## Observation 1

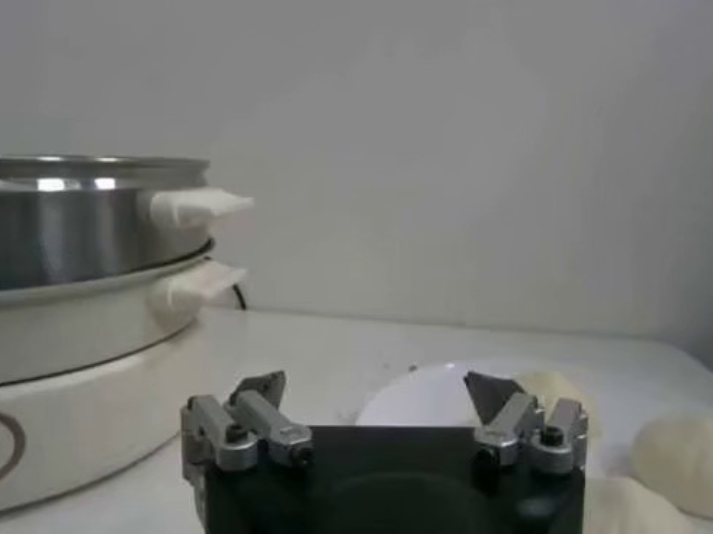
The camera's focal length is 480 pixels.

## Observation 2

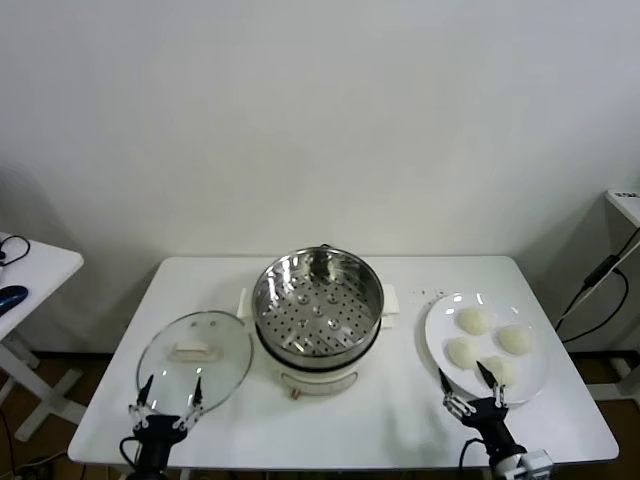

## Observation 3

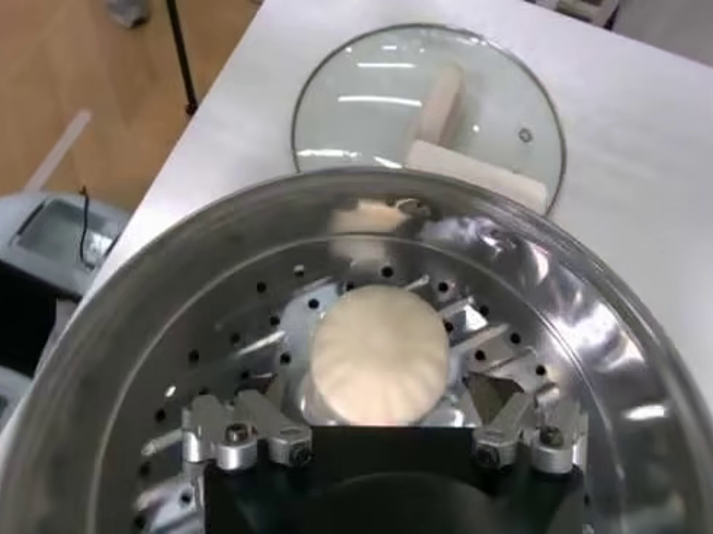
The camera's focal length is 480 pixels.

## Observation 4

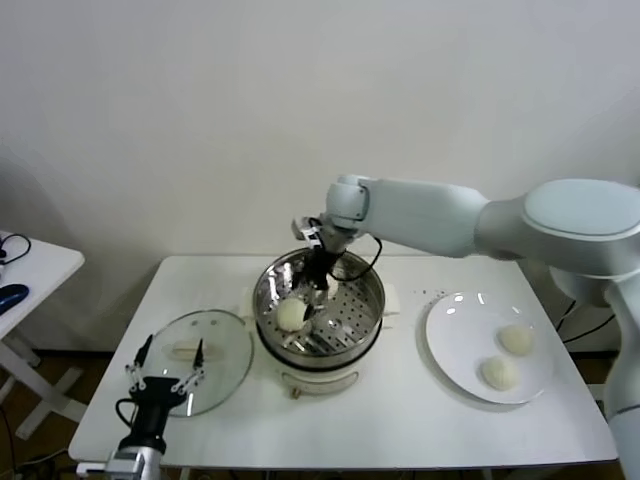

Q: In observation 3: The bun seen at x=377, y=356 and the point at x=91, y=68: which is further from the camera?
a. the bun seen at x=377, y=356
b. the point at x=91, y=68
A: b
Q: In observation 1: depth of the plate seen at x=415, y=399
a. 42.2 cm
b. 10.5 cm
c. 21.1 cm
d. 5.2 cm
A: a
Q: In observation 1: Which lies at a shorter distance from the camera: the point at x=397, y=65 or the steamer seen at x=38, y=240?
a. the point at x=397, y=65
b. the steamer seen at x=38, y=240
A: b
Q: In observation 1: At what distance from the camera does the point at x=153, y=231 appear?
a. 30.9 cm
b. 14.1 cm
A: a
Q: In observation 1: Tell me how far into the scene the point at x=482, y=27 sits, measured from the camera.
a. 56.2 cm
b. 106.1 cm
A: a
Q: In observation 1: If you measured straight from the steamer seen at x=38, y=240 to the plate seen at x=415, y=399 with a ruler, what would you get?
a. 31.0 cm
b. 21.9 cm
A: a
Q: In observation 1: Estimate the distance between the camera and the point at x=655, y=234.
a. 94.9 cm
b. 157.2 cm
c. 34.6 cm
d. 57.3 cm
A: d
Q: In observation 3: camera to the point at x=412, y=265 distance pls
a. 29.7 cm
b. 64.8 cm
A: a
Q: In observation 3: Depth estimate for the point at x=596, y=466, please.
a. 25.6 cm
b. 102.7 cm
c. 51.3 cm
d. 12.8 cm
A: a
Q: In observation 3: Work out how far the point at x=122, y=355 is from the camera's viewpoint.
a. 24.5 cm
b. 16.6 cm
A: a
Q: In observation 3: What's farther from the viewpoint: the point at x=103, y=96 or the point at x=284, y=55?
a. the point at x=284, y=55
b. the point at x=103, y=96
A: b
